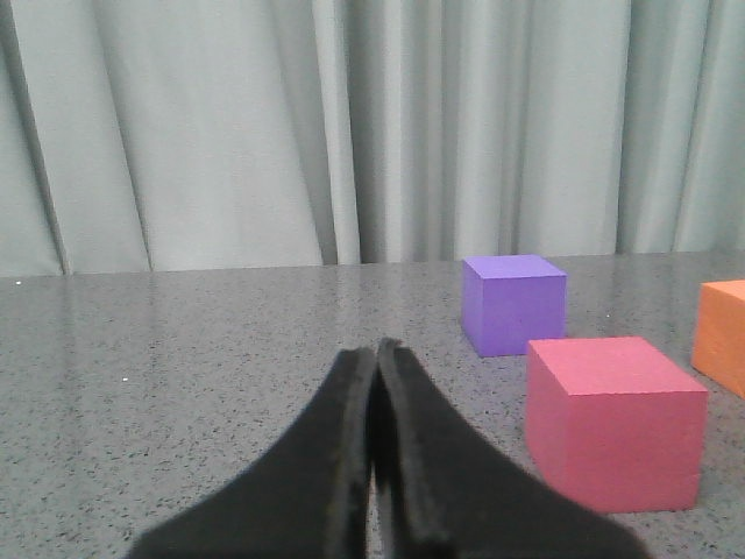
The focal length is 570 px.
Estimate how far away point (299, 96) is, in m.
0.644
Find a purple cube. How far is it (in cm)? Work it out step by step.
Location: (512, 303)
Endpoints: (462, 306), (566, 306)
Span in pixels = 566 − 462 = 104 px
Real span ≈ 7.8 cm
Depth = focal length × real span ÷ span in pixels = 570 × 7.8 ÷ 104 = 42.8 cm
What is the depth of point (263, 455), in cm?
7.5
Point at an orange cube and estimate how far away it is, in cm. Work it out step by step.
Location: (724, 335)
Endpoints: (718, 282), (718, 382)
Span in pixels = 382 − 282 = 100 px
Real span ≈ 6.5 cm
Depth = focal length × real span ÷ span in pixels = 570 × 6.5 ÷ 100 = 37.0 cm
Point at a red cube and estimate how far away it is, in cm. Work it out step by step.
Location: (614, 423)
Endpoints: (525, 425), (706, 425)
Span in pixels = 706 − 525 = 181 px
Real span ≈ 8.4 cm
Depth = focal length × real span ÷ span in pixels = 570 × 8.4 ÷ 181 = 26.5 cm
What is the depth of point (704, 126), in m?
0.647
